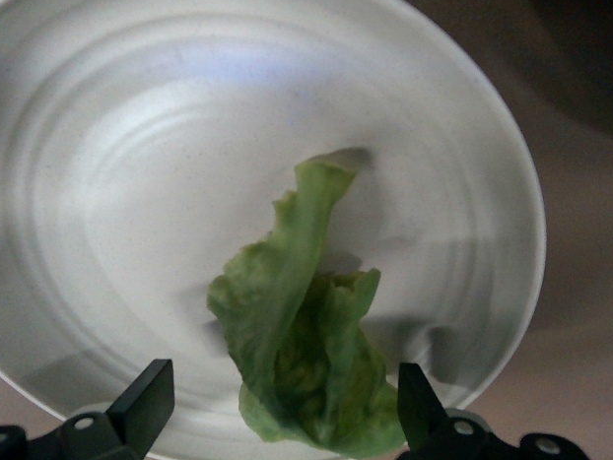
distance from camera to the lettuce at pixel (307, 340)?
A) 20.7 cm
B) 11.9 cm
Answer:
B)
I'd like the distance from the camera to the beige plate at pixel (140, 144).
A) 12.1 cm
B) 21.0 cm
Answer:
A)
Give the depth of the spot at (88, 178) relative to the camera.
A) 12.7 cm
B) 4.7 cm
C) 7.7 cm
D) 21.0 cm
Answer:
A)
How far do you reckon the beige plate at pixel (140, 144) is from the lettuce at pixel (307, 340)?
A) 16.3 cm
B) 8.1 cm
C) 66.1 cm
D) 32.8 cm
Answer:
B)
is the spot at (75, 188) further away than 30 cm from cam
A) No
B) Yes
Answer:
A)
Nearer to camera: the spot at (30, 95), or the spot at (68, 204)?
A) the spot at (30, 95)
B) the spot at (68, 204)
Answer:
A)
